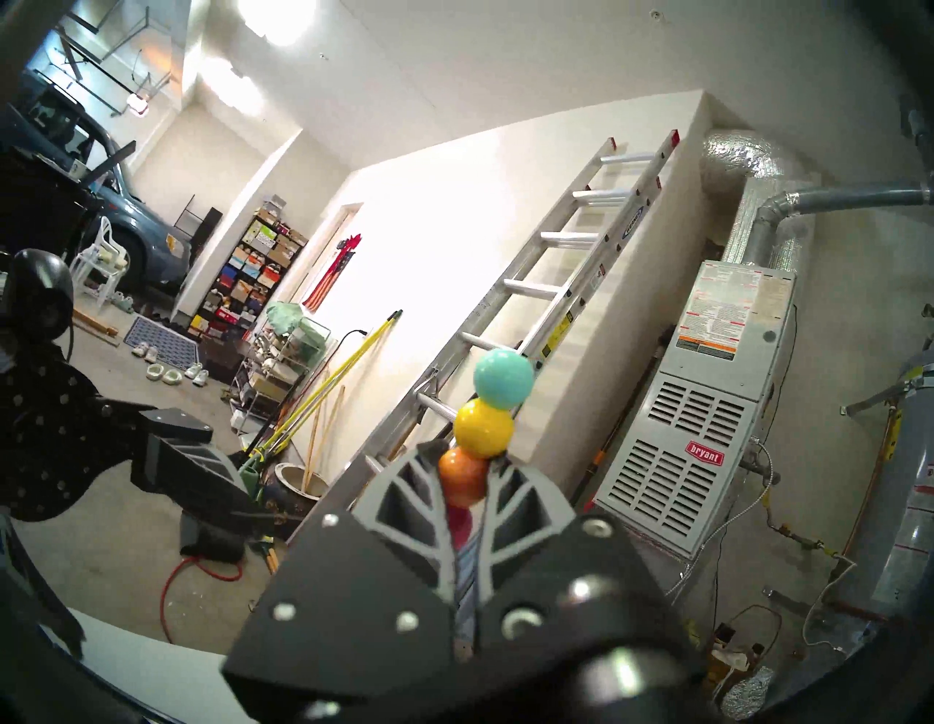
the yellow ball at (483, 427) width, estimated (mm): 17
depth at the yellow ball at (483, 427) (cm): 10
